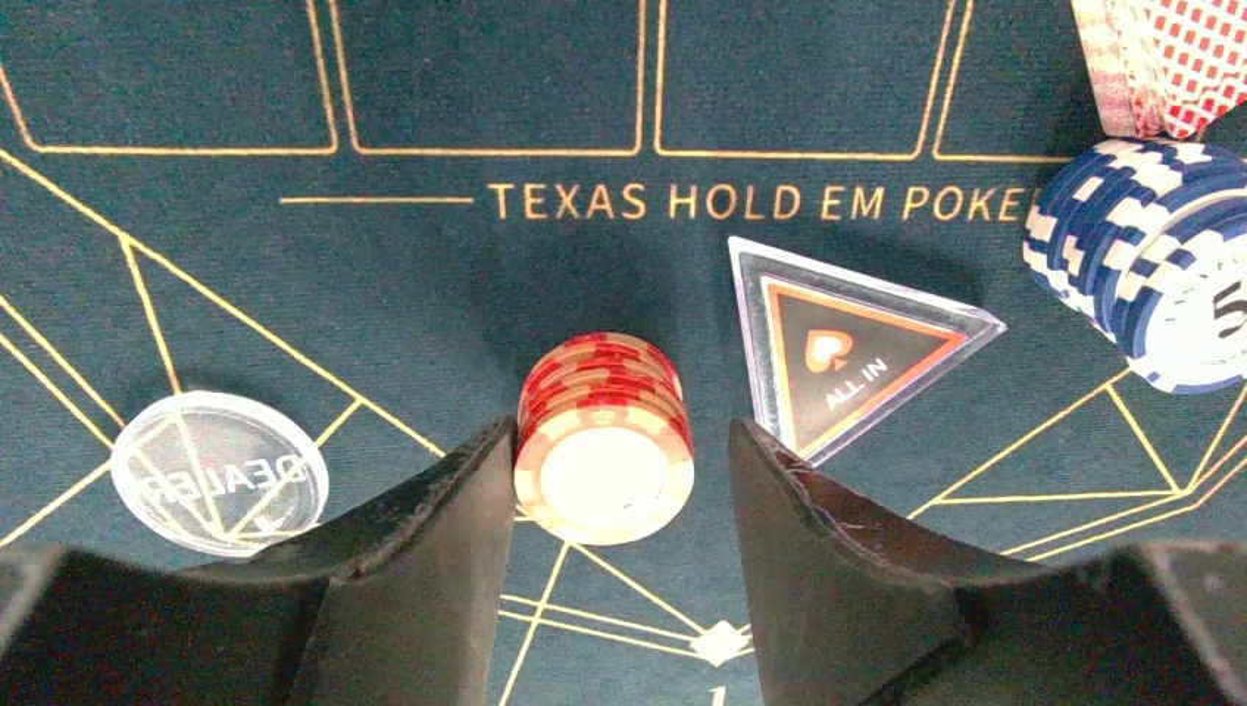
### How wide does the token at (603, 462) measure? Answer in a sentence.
The span of the token at (603, 462) from edge to edge is 39 millimetres.

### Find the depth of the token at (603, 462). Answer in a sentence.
The estimated depth of the token at (603, 462) from the camera is 136 millimetres.

